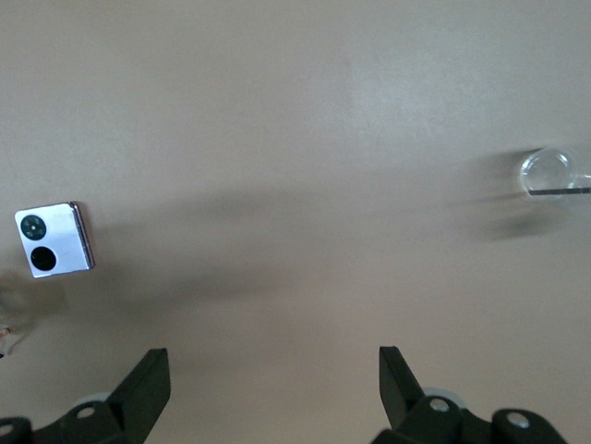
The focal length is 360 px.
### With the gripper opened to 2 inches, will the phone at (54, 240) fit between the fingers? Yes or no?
no

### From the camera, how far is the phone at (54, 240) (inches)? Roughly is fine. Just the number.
17

